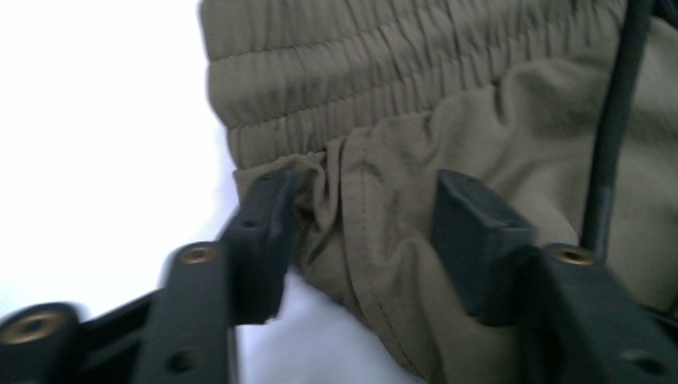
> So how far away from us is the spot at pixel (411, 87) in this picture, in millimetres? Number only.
138
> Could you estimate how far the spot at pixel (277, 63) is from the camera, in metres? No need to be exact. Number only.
0.12
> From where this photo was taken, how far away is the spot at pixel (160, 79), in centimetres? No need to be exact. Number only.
15
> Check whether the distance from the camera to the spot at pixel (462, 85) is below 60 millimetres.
no
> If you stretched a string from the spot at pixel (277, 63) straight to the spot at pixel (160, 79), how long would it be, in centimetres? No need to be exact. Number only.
6
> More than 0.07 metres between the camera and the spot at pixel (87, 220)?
yes
